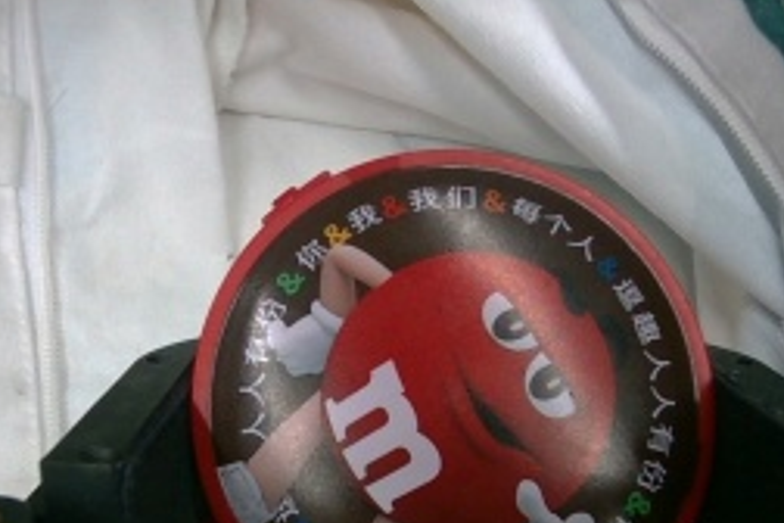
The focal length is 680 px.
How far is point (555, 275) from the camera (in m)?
0.08
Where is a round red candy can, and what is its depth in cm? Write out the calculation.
Location: (452, 412)
Endpoints: (194, 410), (710, 410)
Apparent size = 710 - 194 = 516 px
True size ≈ 6.2 cm
Depth = focal length * true size / apparent size = 680 * 6.2 / 516 = 8.2 cm
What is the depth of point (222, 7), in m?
0.19
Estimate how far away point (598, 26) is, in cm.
16.7
